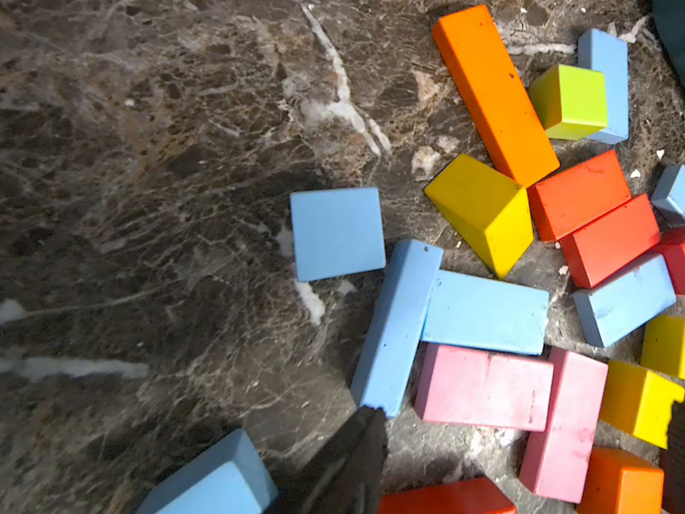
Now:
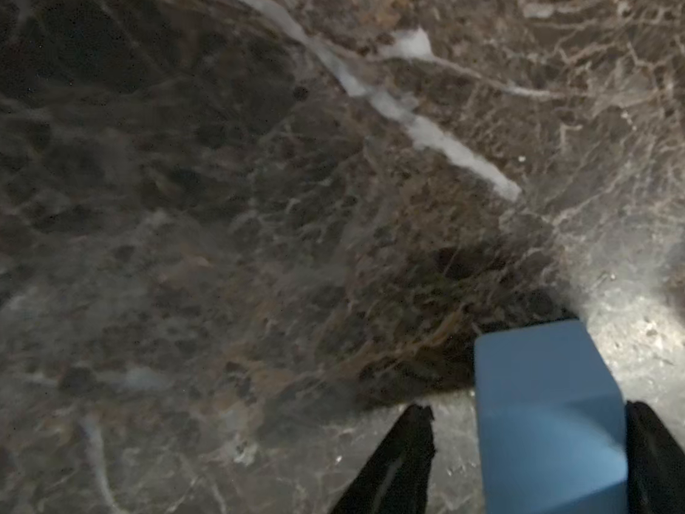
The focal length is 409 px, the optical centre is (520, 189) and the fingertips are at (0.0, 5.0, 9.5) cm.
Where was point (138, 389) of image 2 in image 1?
out of view
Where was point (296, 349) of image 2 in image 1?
out of view
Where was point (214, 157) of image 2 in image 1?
out of view
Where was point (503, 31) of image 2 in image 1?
[87, 270]
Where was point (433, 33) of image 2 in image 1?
[21, 297]
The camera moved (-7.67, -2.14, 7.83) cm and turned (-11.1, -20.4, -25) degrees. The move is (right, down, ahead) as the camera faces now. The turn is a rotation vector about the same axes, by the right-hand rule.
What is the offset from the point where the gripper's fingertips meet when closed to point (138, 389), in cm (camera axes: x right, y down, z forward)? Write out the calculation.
Match in image 1: out of view, so can't triangulate
Depth ≈ 9.7 cm
Right of the camera ≈ -9.1 cm
Down from the camera ≈ 4.5 cm
Offset = (right, down, depth) - fingertips = (-9.1, 4.5, 9.7) - (0.0, 5.0, 9.5) = (-9.1, -0.5, 0.2) cm
Is that point where the fingertips would close? no
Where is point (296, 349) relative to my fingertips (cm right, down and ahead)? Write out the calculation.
Match in image 1: out of view, so can't triangulate
Depth ≈ 10.1 cm
Right of the camera ≈ -5.5 cm
Down from the camera ≈ 3.7 cm
Offset = (right, down, depth) - fingertips = (-5.5, 3.7, 10.1) - (0.0, 5.0, 9.5) = (-5.5, -1.3, 0.6) cm
Is that point where the fingertips would close? no
